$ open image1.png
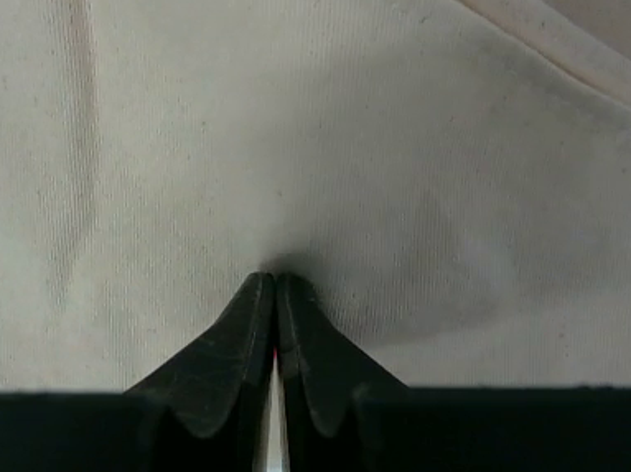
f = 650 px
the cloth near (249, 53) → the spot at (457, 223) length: 0.06 m.
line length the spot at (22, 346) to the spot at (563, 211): 0.15 m.
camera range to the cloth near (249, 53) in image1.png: 0.15 m.
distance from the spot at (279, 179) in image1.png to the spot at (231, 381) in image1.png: 0.08 m.
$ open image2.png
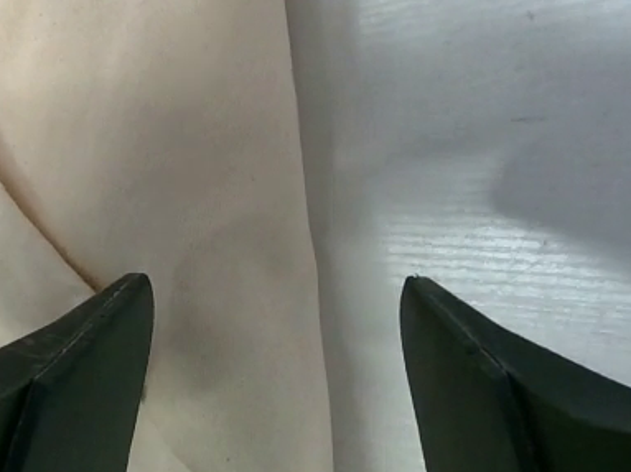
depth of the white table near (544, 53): 0.14 m.
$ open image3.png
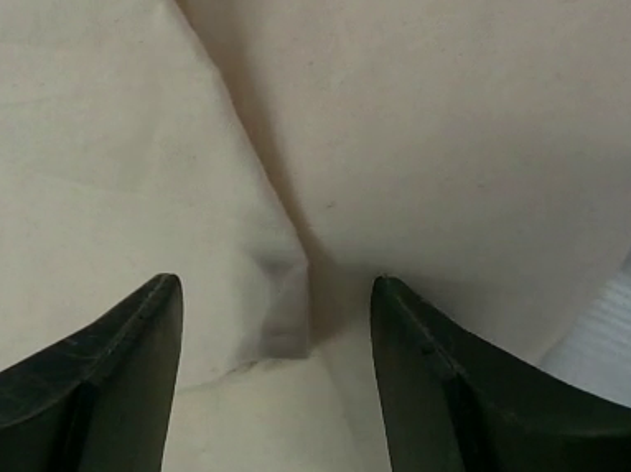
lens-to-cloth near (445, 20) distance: 0.15 m.
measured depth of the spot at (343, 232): 0.17 m.
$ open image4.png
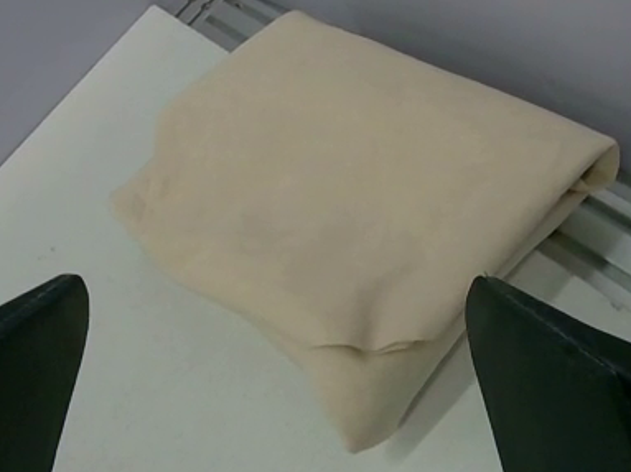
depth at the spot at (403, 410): 0.37 m.
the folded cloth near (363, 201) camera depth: 0.40 m.
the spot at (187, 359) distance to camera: 0.49 m.
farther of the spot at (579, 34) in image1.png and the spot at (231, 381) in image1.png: The spot at (579, 34) in image1.png.
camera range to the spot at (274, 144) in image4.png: 0.45 m.
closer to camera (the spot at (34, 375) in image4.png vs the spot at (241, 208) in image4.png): The spot at (34, 375) in image4.png.
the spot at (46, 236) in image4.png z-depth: 0.62 m.
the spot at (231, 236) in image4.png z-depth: 0.42 m.
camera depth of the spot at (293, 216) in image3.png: 0.18 m.
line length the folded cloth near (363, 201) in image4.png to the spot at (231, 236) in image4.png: 0.09 m.
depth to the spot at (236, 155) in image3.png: 0.17 m.
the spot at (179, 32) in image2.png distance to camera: 0.16 m.
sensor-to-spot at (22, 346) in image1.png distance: 0.18 m.
